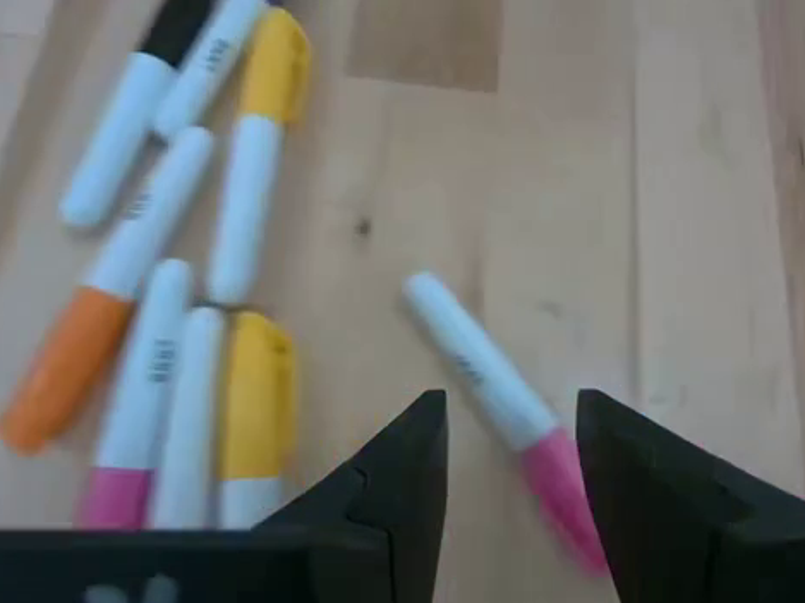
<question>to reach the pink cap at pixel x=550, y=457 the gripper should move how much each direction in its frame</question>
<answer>Right: 0.4 inches, down: 0.8 inches, forward: 0.5 inches.</answer>
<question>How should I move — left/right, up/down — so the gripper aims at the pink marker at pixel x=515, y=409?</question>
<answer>Right: 0.1 inches, down: 0.5 inches.</answer>
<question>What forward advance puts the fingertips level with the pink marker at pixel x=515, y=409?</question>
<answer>Approx. 0.8 inches.</answer>
